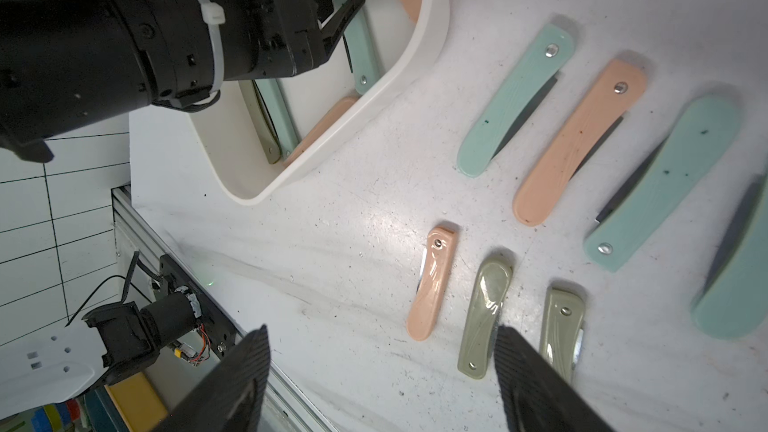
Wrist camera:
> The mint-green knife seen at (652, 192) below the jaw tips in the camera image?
No.
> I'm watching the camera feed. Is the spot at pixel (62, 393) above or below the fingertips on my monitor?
Below.
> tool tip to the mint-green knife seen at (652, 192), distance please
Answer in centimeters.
16.3 cm.
